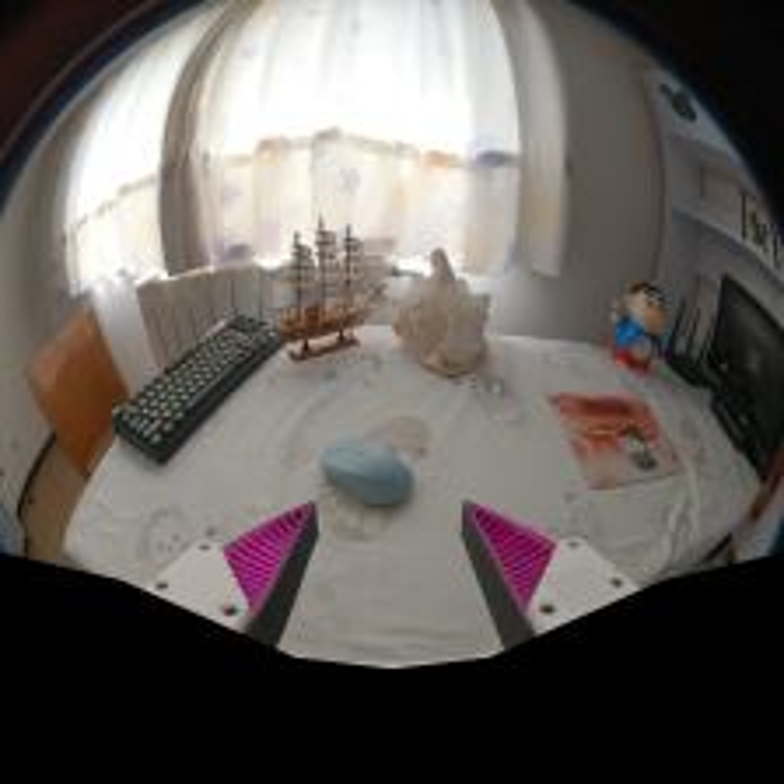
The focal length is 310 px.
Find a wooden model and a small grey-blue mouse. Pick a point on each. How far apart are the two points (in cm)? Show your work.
Wooden model: pixel (323, 306), depth ~ 49.1 cm
Small grey-blue mouse: pixel (372, 470), depth ~ 28.7 cm
Gap in the image plane ~ 23.8 cm
Depth gap = 49.1 - 28.7 = 20.4 cm
Distance = sqrt(gap in the image plane**2 + depth gap**2) = sqrt(23.8**2 + 20.4**2) = 31.3 cm
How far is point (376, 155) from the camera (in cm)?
59.7
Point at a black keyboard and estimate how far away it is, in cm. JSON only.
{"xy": [169, 411], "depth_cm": 31.9}
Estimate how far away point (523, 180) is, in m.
0.612
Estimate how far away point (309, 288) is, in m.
0.444
